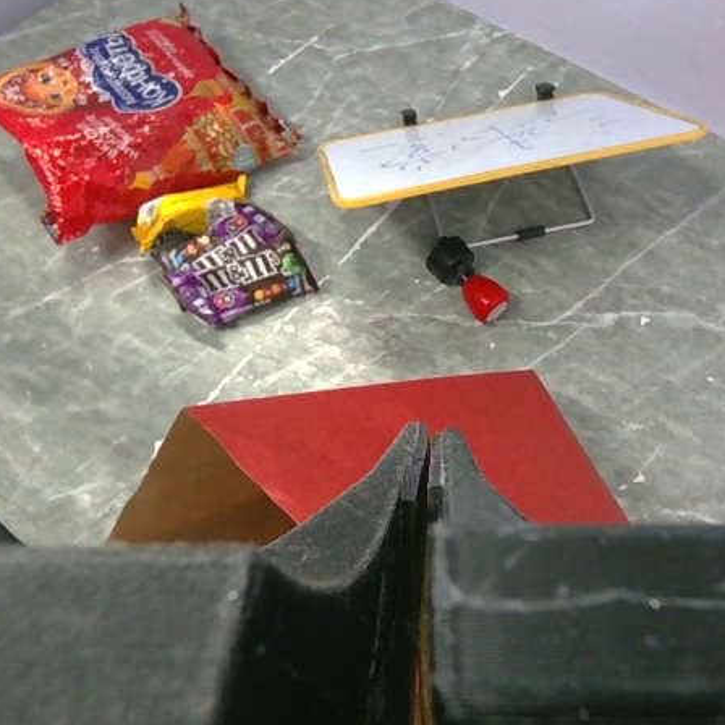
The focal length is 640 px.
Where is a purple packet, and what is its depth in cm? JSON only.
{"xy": [243, 267], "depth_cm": 53.9}
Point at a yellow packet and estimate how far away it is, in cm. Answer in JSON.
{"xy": [175, 211], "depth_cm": 55.3}
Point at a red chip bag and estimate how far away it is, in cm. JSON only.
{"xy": [128, 118], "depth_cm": 56.1}
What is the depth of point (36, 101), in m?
0.560
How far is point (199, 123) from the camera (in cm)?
58.0
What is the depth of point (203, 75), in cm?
60.3
